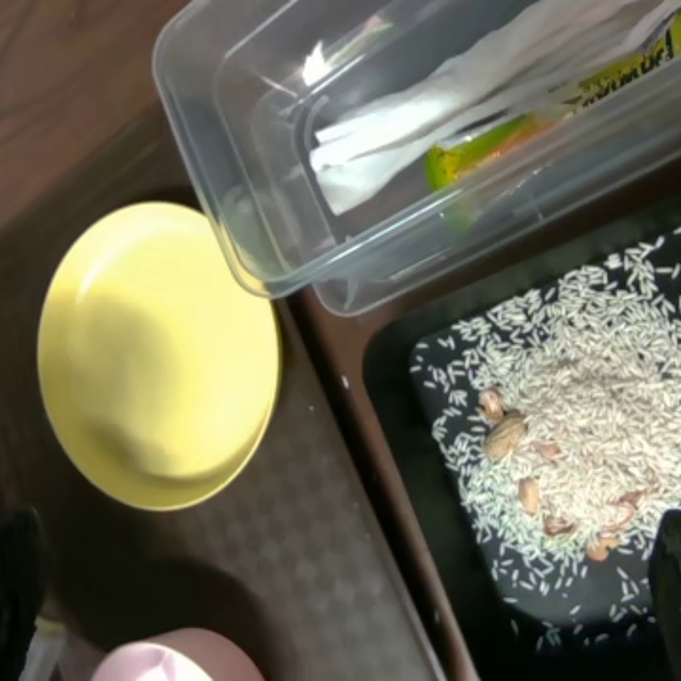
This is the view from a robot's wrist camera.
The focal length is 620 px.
(1) If something struck the yellow plate at x=159, y=337 on its left as seen in the photo, would the yellow plate at x=159, y=337 move toward the edge or the middle of the frame?
Solution: The middle.
(2) If a hook dragged the yellow plate at x=159, y=337 horizontally until it lined up with the picture's centre, would it move right or left?
Solution: Right.
